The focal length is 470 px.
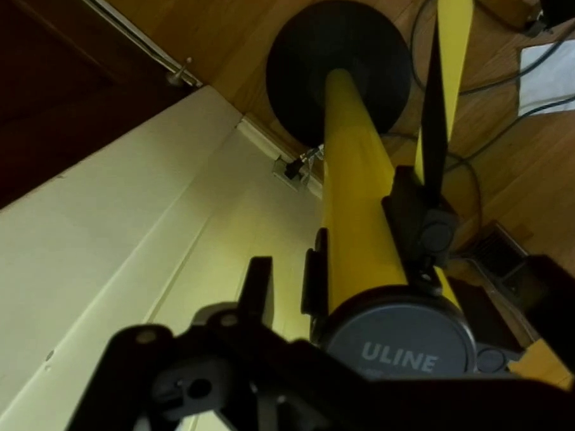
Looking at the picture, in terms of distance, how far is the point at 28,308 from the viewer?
39.8cm

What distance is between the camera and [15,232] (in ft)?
1.467

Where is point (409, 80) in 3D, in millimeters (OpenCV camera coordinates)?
(291, -322, 1095)

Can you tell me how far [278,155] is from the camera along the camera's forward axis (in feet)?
3.866

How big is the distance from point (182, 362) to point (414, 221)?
11.2 cm

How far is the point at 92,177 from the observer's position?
0.594m

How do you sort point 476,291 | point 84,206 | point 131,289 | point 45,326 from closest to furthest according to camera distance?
point 476,291, point 45,326, point 131,289, point 84,206

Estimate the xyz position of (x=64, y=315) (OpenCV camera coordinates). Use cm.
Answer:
(-19.3, 8.8, 41.7)

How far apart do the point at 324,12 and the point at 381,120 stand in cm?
28.3

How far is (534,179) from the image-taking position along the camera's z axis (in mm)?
1179

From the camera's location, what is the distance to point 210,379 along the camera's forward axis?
0.379 feet

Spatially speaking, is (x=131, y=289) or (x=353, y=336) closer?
(x=353, y=336)

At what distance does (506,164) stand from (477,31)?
341 mm

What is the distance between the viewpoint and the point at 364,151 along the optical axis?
0.374 m

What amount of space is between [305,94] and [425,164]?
38.17 inches

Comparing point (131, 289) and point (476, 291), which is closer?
point (476, 291)

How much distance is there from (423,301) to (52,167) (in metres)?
0.548

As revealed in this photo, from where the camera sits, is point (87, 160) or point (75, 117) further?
point (75, 117)

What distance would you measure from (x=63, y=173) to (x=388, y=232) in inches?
18.42

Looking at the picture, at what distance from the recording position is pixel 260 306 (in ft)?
0.416

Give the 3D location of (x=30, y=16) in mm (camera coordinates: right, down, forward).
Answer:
(-454, -353, 855)

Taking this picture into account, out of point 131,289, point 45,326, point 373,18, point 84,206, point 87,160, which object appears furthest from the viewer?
point 373,18

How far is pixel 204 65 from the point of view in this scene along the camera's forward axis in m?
1.141
